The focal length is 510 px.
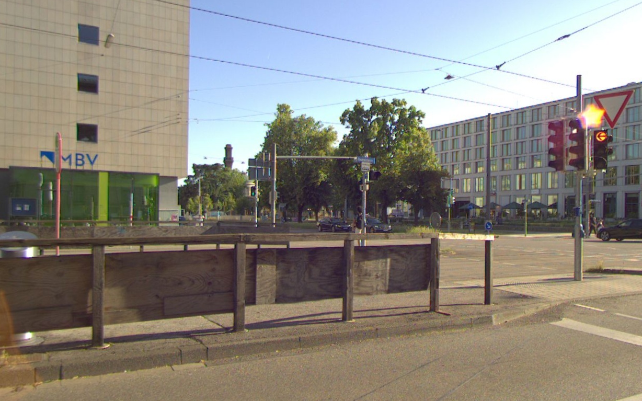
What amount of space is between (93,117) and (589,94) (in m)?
34.1

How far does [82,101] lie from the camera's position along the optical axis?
36546mm

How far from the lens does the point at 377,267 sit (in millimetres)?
6722

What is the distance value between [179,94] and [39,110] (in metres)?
9.24

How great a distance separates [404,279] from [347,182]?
6447cm

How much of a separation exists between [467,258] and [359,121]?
52.5 m

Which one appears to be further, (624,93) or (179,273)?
(624,93)

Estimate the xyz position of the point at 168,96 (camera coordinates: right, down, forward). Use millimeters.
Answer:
(-11326, -7407, 39207)

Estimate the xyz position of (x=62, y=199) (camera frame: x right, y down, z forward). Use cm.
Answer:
(-1561, -1, 3204)

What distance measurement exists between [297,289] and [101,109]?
35170mm

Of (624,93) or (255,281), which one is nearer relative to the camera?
(255,281)

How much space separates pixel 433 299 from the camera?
24.6ft

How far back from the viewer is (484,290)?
8.03 meters

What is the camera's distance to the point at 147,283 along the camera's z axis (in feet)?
17.7

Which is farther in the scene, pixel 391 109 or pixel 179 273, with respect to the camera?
pixel 391 109

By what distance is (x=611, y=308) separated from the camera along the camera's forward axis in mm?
7892

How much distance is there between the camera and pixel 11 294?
15.9 ft

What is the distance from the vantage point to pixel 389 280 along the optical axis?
6859mm

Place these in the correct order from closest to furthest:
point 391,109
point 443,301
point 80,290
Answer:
point 80,290, point 443,301, point 391,109

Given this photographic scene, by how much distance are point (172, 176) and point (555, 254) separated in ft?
96.4

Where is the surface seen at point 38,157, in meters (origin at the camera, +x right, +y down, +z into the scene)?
(-18.72, -2.71, 35.25)

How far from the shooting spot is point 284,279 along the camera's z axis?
20.0 ft

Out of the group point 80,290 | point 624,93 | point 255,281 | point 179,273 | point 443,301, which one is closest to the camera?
point 80,290
